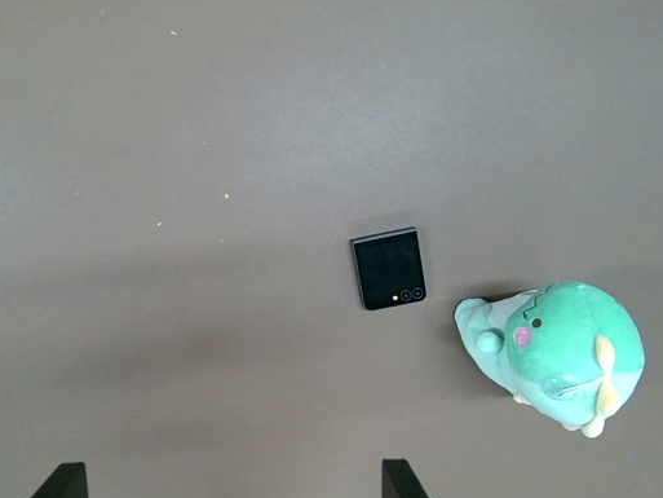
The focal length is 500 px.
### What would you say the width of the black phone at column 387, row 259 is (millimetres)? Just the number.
71

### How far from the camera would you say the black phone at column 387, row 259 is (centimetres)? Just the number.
55.3

